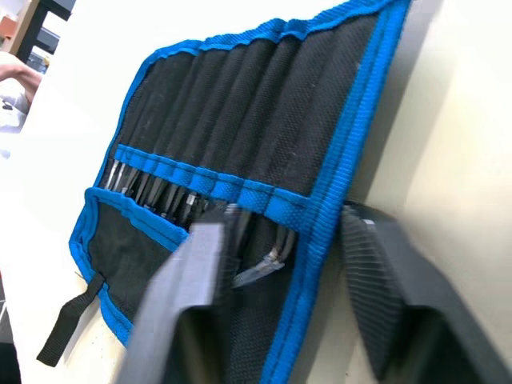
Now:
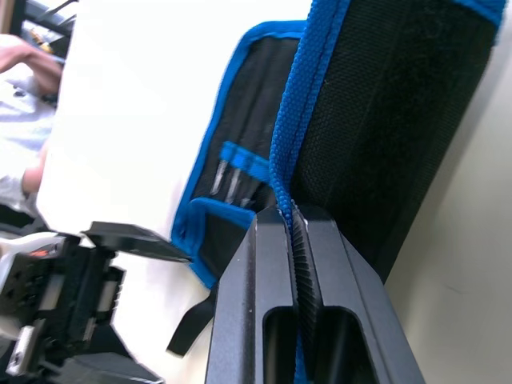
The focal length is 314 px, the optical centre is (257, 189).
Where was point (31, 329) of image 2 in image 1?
out of view
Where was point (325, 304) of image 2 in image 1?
on the gripper
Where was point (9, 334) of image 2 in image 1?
out of view
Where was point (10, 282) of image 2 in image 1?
out of view
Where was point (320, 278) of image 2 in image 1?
on the gripper
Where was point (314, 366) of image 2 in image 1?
on the gripper
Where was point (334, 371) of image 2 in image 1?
on the gripper
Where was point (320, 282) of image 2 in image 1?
on the gripper
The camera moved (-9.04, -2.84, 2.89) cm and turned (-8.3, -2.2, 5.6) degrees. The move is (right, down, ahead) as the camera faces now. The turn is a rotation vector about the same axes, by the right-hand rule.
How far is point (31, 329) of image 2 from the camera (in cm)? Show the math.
Same point in image 1: out of view, so can't triangulate
Depth ≈ 16.6 cm
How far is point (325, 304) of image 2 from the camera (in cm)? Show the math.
Same point in image 1: it moves with the camera, so can't triangulate
Depth ≈ 5.9 cm
